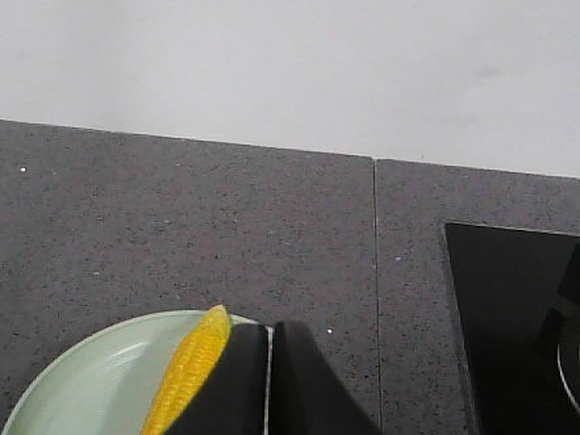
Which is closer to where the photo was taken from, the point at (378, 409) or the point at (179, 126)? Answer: Weighing the point at (378, 409) against the point at (179, 126) for camera distance, the nearer is the point at (378, 409).
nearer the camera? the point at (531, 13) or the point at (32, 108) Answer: Between the point at (531, 13) and the point at (32, 108), the one that comes first in depth is the point at (531, 13).
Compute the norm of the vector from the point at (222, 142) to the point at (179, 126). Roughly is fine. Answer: Taking depth into account, the point at (222, 142) and the point at (179, 126) are 2 inches apart.
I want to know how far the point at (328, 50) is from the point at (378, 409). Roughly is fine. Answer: The point at (328, 50) and the point at (378, 409) are 13 inches apart.
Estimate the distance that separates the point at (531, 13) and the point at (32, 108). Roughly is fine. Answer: Between the point at (531, 13) and the point at (32, 108), the distance is 19 inches.
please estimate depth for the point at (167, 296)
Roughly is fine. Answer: Relative to the camera, the point at (167, 296) sits at a depth of 19 inches.
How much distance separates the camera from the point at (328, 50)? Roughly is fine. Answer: From the lens, the point at (328, 50) is about 24 inches away.
